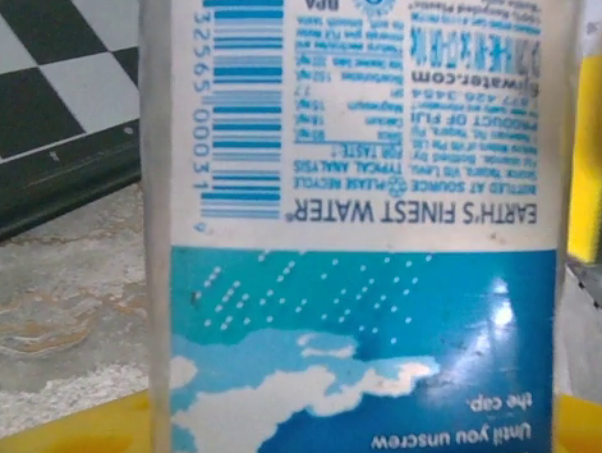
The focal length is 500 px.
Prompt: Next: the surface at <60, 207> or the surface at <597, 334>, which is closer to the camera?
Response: the surface at <60, 207>

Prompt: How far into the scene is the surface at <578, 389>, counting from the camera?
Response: 445mm

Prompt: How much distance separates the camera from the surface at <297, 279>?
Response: 48mm

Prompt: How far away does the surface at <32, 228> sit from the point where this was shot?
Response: 251mm

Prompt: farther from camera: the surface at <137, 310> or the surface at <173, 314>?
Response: the surface at <137, 310>

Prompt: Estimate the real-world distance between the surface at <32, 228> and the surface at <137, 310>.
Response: 64mm

